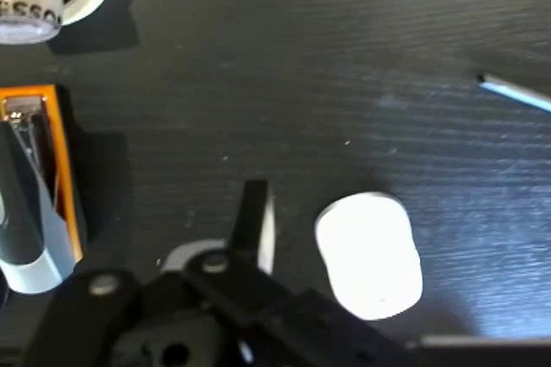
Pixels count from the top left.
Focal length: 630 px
Is it wrong to say the white mouse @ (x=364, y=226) isn't to the left of the stapler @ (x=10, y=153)?
Answer:
no
If y increases upward from the bottom of the image, is the y of the white mouse minus the y of the stapler positive or negative?
Answer:
negative
If this image were shown on a transparent display and viewed from its back, is the white mouse to the left or right of the stapler?
Answer:
left
